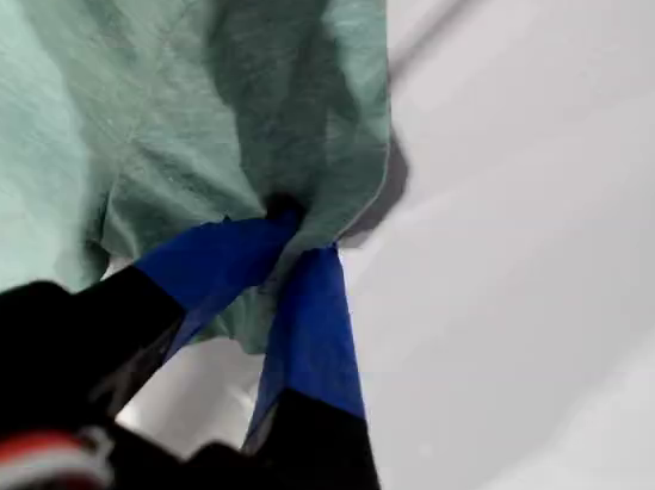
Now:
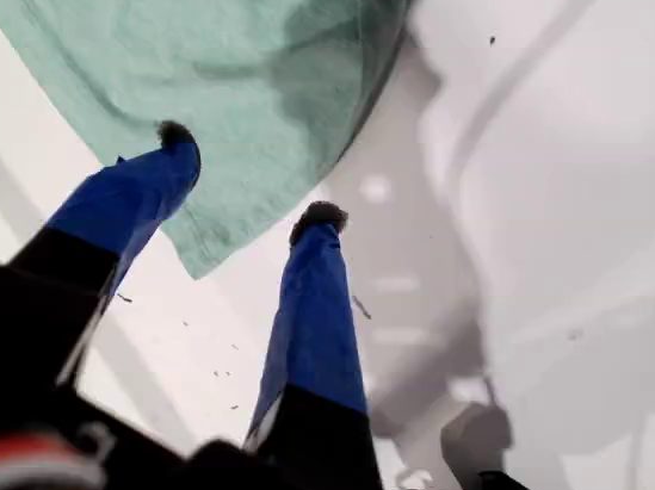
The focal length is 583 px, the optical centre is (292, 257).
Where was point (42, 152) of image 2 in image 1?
out of view
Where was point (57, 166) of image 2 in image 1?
out of view
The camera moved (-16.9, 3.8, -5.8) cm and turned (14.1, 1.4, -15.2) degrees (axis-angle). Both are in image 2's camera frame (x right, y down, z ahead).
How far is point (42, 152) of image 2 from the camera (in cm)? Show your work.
Same point in image 1: out of view, so can't triangulate
Estimated depth ≈ 34.5 cm
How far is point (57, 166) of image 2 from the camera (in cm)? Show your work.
Same point in image 1: out of view, so can't triangulate
Estimated depth ≈ 34.6 cm
